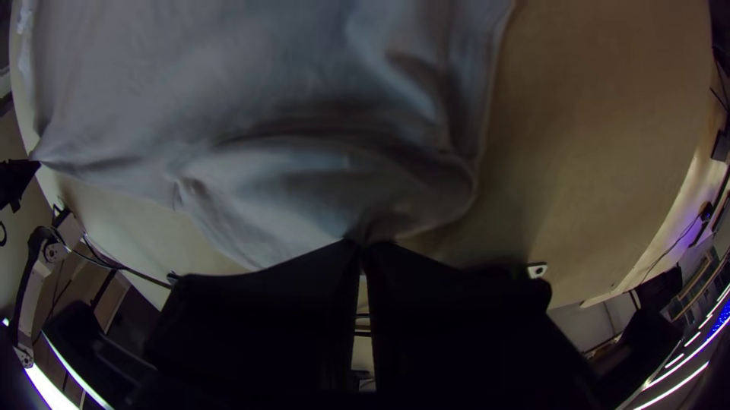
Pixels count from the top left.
Operator: Camera-to-spot at pixel (575, 183) range, in metres?
Robot: 0.131 m.
Operator: Could you tell me how far apart the spot at pixel (575, 183) and the spot at pixel (505, 178) really are, in metres?
Robot: 0.059 m.
Operator: What is the distance between the camera and the cloth at (290, 190), in metres?
Robot: 0.128 m.
Operator: How much deeper does the spot at pixel (505, 178) sit in the image than the spot at pixel (491, 42), in metres?
Robot: 0.042 m.
Operator: how much deeper in the frame is the spot at pixel (566, 217) than the spot at pixel (305, 180)
(in metres)
Robot: 0.022 m.
Operator: Camera-to-spot at pixel (499, 90) range, in metres?
Robot: 0.108 m.
Operator: Kindly provide the distance between the spot at pixel (305, 180) and the cloth at (290, 190). (in metres)
Robot: 0.011 m.
